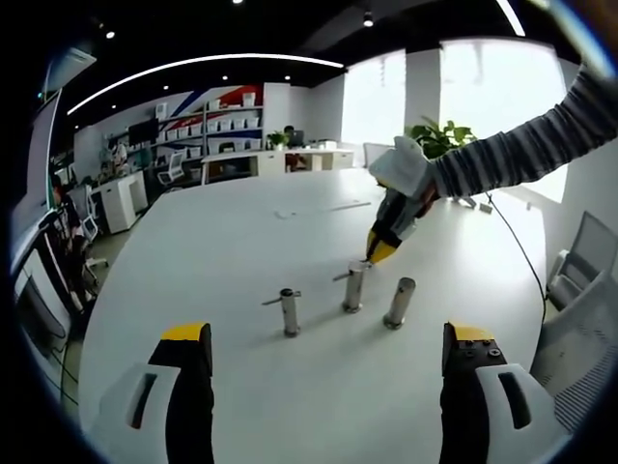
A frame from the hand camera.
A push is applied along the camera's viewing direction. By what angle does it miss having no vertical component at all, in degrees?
26°
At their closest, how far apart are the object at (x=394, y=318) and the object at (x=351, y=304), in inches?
1.2 inches
